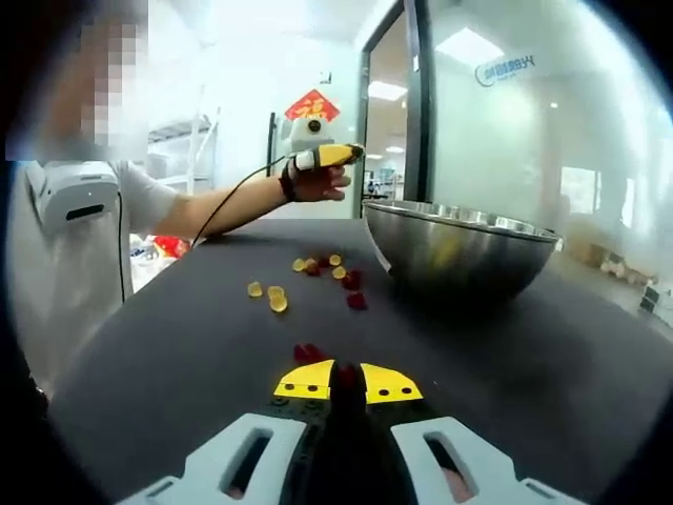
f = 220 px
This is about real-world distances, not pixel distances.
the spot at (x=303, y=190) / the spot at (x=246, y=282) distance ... 8.5 inches
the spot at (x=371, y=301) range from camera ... 8.1 inches
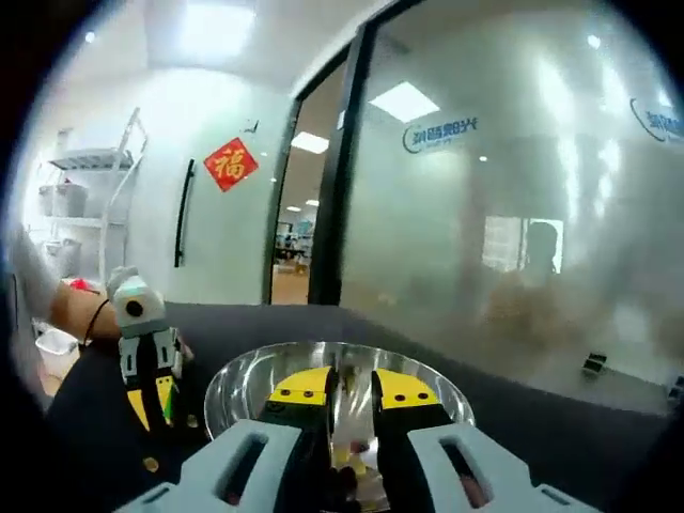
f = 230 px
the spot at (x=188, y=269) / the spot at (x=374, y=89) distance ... 64.8 inches
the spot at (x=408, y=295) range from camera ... 23.3 inches
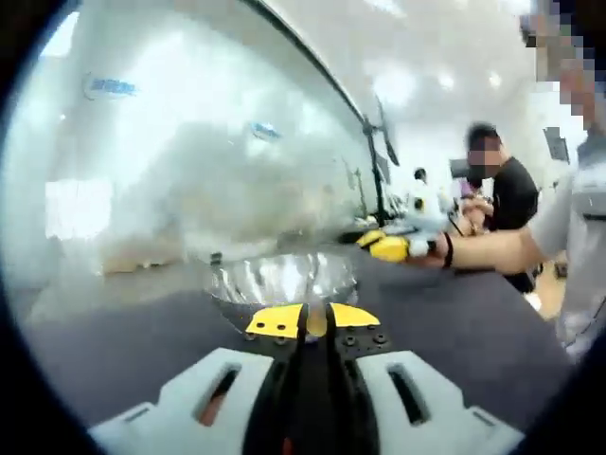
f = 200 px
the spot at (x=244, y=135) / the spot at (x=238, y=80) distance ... 10.9 inches
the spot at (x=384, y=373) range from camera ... 1.9 inches
